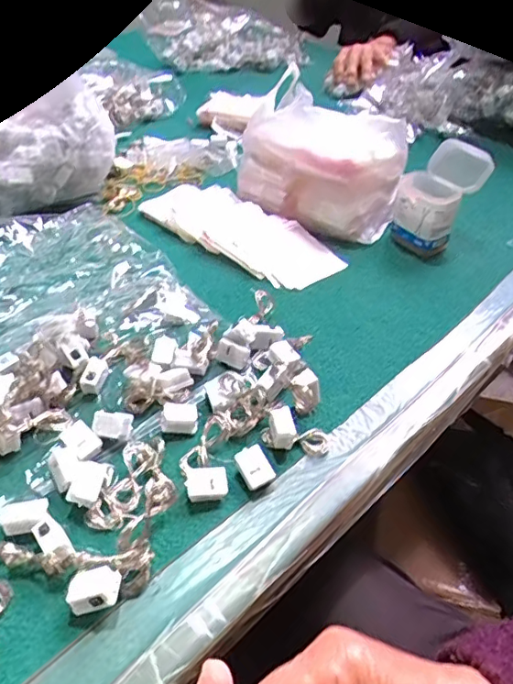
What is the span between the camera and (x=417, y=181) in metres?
0.593

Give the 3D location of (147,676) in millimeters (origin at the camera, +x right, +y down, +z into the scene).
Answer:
(-59, 181, 291)

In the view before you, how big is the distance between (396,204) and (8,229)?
410mm

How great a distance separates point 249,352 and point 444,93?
0.633m

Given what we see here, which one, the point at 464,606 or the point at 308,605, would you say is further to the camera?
the point at 464,606

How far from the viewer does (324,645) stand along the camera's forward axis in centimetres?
22.1

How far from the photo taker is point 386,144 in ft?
1.927

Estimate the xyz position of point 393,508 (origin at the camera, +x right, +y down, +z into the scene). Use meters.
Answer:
(0.193, 0.234, 0.757)

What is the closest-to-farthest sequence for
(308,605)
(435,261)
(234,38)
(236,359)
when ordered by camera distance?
1. (236,359)
2. (308,605)
3. (435,261)
4. (234,38)

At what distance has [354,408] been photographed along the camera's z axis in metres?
0.437

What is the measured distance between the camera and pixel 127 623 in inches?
12.25

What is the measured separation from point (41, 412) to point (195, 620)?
0.636 ft

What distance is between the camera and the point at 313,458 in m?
0.396

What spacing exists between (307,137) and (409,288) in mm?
205

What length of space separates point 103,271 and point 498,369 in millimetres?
389

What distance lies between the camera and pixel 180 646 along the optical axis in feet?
0.996

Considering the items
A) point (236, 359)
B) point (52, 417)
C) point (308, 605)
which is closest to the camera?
point (52, 417)

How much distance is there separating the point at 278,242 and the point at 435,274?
0.174 meters

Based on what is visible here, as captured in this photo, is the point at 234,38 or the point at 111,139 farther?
the point at 234,38

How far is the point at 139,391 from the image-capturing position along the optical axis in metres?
0.429

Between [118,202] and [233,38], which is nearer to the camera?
[118,202]

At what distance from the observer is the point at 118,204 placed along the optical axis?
676 mm

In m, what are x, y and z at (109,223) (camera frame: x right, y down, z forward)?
(-0.162, -0.130, 0.590)
